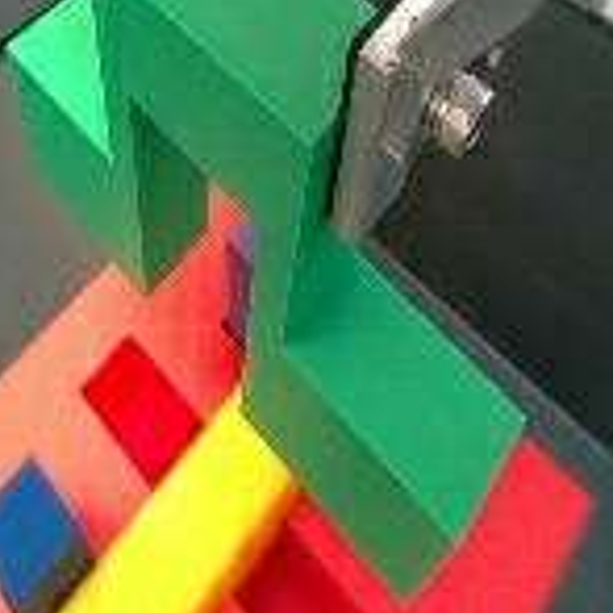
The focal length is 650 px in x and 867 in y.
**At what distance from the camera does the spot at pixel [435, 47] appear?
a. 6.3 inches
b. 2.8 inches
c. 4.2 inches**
c.

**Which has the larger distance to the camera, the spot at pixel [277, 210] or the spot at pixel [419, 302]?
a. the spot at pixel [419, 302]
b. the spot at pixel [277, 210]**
a.

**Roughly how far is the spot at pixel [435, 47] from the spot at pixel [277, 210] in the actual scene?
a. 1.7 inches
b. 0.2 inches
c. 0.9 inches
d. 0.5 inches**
a.

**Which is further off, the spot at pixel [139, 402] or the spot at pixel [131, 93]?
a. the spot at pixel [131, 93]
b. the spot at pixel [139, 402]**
b.

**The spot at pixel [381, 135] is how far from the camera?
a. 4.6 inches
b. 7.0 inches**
a.

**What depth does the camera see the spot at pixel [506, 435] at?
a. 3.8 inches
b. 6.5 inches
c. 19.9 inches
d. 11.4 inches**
b.

